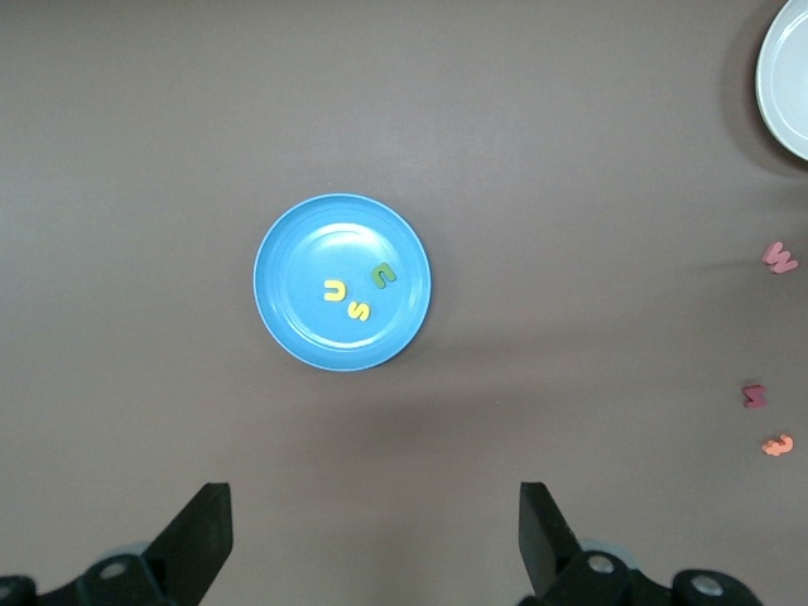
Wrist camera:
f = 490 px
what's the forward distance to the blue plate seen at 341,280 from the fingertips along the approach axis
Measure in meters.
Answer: 0.40 m.
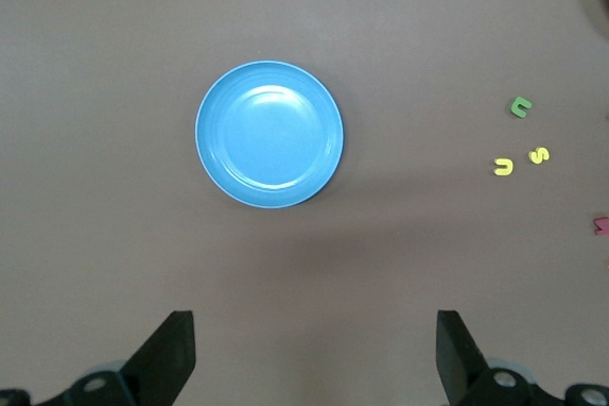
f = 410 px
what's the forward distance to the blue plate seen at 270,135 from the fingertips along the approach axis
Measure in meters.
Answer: 0.41 m.
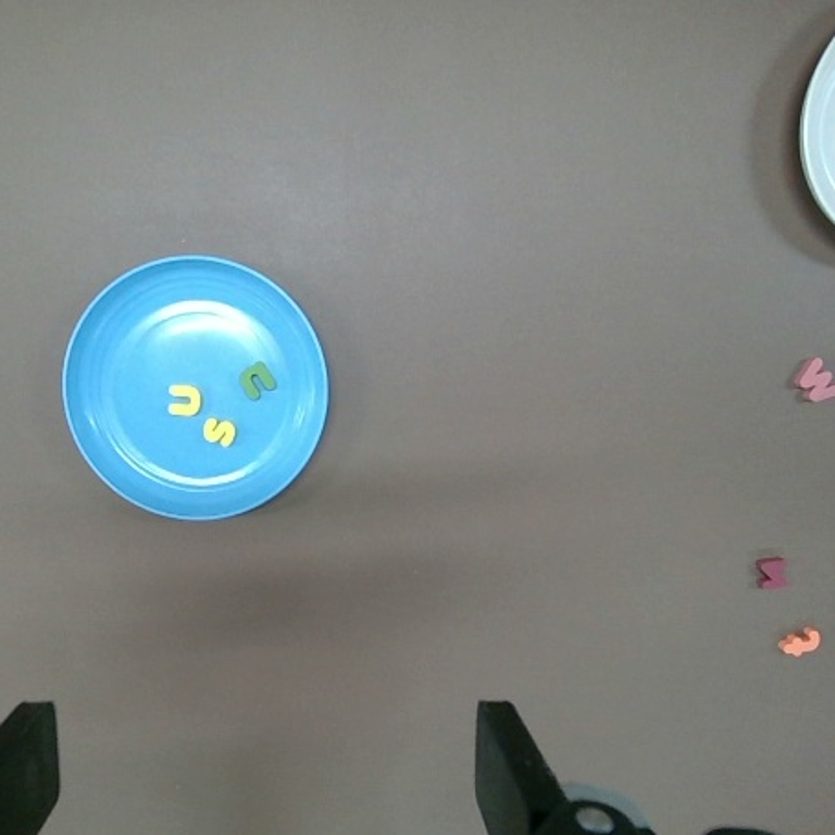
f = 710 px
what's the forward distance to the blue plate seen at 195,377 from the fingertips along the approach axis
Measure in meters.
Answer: 0.39 m.
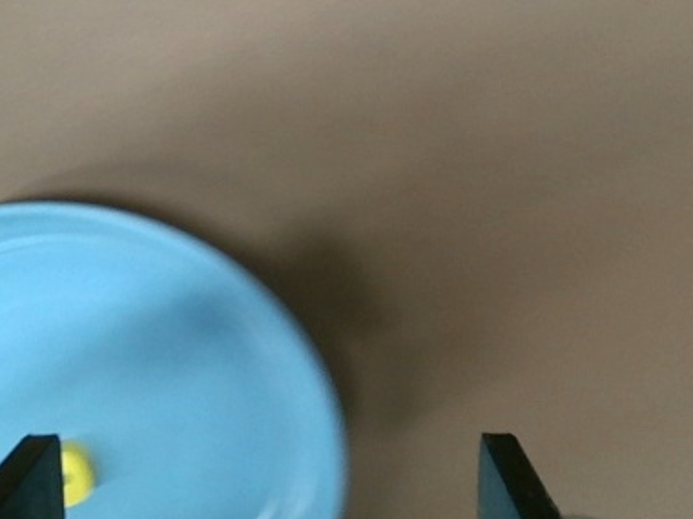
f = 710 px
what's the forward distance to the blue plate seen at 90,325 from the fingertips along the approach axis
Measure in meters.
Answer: 0.09 m.
